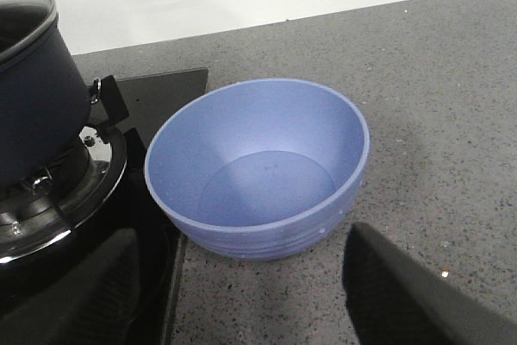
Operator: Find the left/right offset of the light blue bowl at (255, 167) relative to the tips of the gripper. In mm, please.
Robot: Right 12 mm.
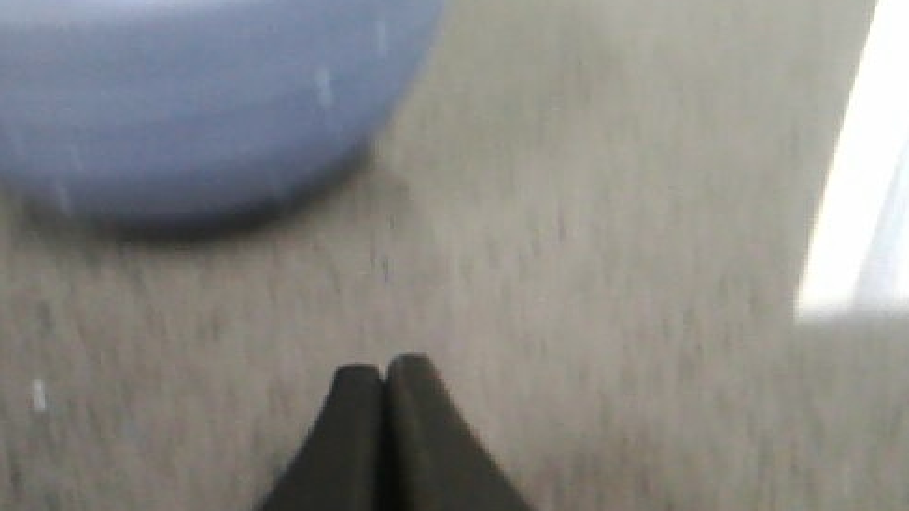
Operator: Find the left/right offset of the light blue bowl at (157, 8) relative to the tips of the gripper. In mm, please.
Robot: Left 40 mm.
